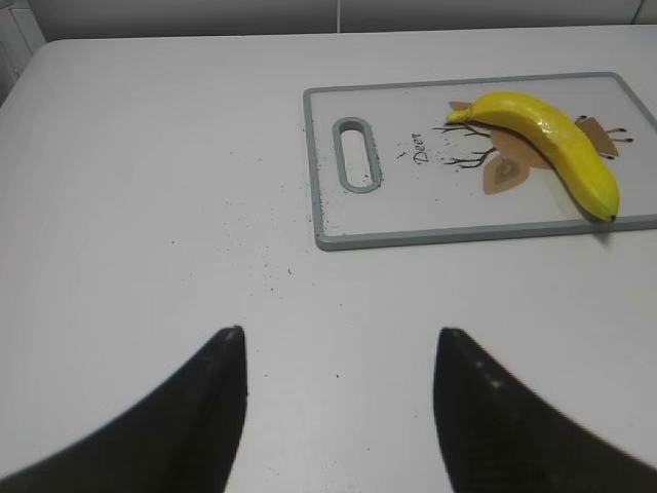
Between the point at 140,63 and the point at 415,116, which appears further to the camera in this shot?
the point at 140,63

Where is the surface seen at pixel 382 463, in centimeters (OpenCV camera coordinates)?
(3.2, 14.7, 32.2)

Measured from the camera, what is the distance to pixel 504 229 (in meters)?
0.435

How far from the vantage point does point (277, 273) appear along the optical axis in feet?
1.364

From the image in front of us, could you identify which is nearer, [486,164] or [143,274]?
[143,274]

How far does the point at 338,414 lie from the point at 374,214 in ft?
0.588

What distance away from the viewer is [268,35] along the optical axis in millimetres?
658

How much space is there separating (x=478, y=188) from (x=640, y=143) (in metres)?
0.183

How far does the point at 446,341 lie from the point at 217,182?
1.326 ft

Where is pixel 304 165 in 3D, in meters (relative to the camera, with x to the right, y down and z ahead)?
(-0.027, -0.065, 0.498)

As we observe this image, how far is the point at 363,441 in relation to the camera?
1.087ft

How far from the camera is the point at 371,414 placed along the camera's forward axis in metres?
0.342

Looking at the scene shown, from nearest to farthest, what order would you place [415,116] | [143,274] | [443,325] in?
1. [443,325]
2. [143,274]
3. [415,116]

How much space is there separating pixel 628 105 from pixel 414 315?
36.2 cm

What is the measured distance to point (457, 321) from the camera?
387 mm

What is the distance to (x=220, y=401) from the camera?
9.7 centimetres

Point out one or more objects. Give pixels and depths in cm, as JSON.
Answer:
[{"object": "board", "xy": [410, 205], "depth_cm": 45.6}]

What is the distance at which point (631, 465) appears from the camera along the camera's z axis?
0.220 ft
